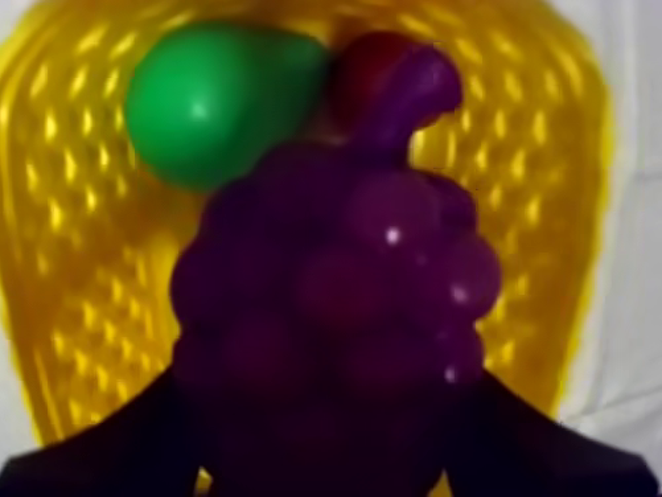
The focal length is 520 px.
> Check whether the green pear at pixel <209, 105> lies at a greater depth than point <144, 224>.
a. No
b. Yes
a.
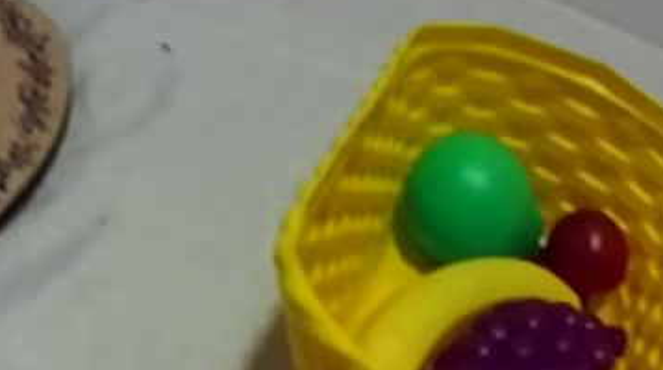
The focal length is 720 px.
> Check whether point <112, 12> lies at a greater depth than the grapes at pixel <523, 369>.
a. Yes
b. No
a.
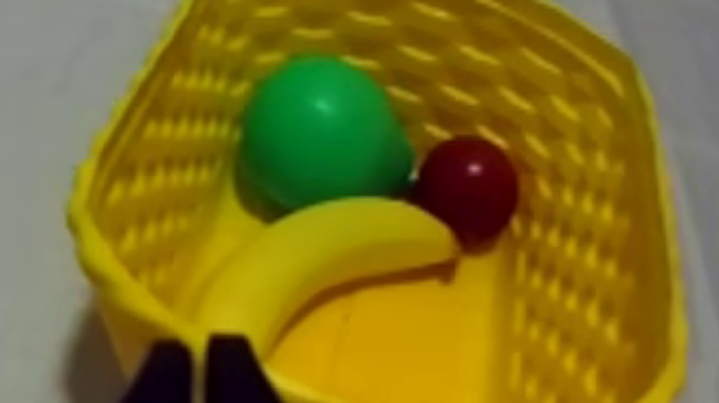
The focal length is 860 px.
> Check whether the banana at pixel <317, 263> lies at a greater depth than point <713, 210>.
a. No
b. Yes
a.
